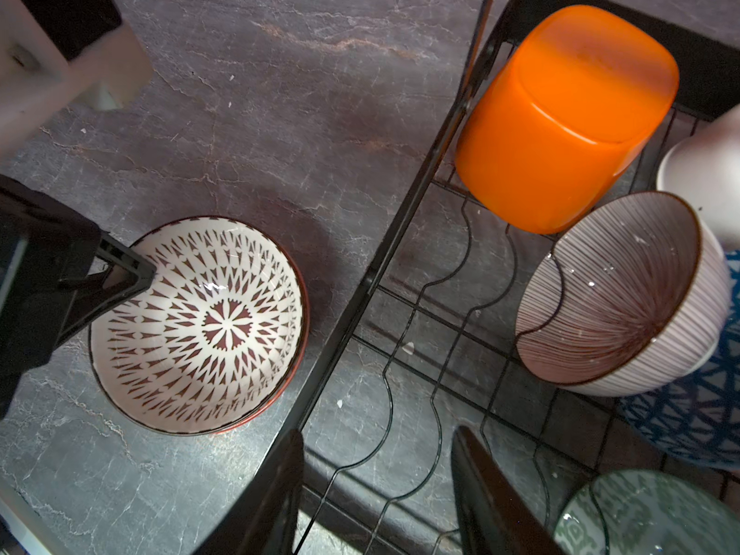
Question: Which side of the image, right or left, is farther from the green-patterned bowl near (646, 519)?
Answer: left

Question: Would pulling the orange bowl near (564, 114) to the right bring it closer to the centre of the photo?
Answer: no

